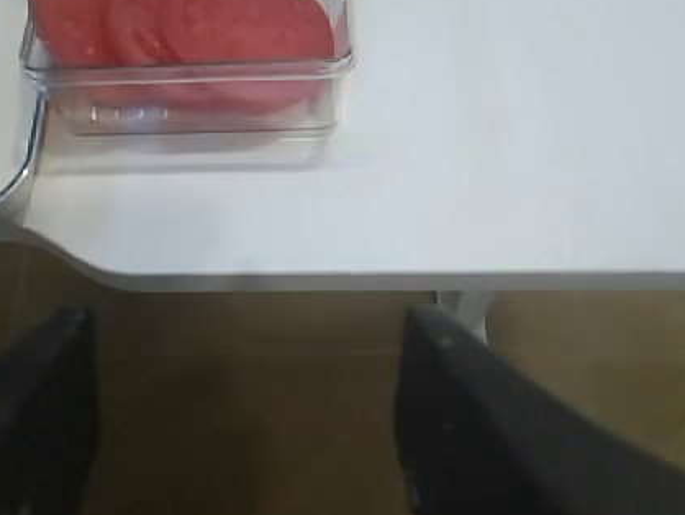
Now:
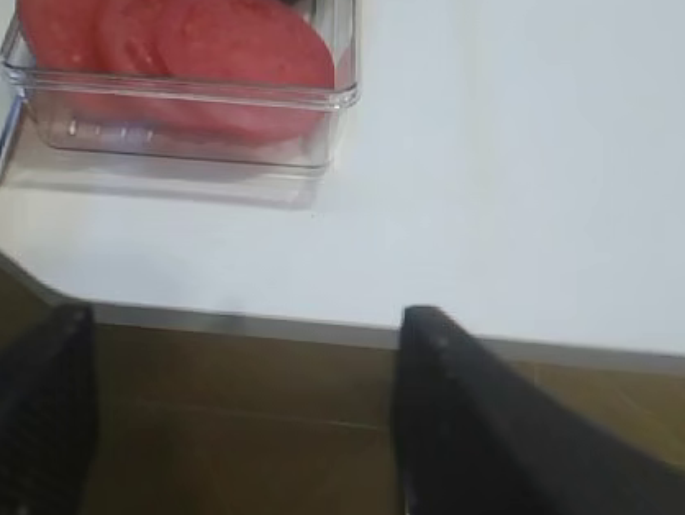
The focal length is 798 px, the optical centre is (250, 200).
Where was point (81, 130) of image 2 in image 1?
[101, 116]
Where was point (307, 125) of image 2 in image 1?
[311, 90]
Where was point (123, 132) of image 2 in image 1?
[141, 113]
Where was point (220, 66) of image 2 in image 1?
[223, 43]
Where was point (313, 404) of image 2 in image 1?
[353, 335]
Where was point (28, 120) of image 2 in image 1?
[53, 112]
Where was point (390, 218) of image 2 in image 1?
[397, 169]
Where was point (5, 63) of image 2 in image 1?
[26, 65]
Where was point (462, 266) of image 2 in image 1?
[467, 207]
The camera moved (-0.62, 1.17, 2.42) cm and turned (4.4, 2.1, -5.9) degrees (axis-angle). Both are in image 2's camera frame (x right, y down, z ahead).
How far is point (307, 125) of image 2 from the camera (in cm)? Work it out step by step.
In image 1: (311, 90)
Lens distortion: small
Corrected for the turn = (311, 90) rotated by (-4.4, -2.1, 5.9) degrees = (289, 157)
Disparity in y = 157 - 125 = 32 px
Pixels from centre = 157 - 200 = -43 px
Depth = (focal length × move down - pixels from centre × move ahead) / disparity = (798 × 1.17 - (-43) × 2.42) / 32 = (933.66 - (-104.06)) / 32 = 1037.72 / 32 = 32.4 cm
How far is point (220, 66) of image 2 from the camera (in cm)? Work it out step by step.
In image 1: (223, 43)
Lens distortion: small
Corrected for the turn = (223, 43) rotated by (-4.4, -2.1, 5.9) degrees = (207, 102)
Disparity in y = 102 - 66 = 36 px
Pixels from centre = 102 - 200 = -98 px
Depth = (focal length × move down - pixels from centre × move ahead) / disparity = (798 × 1.17 - (-98) × 2.42) / 36 = (933.66 - (-237.16)) / 36 = 1170.82 / 36 = 32.5 cm
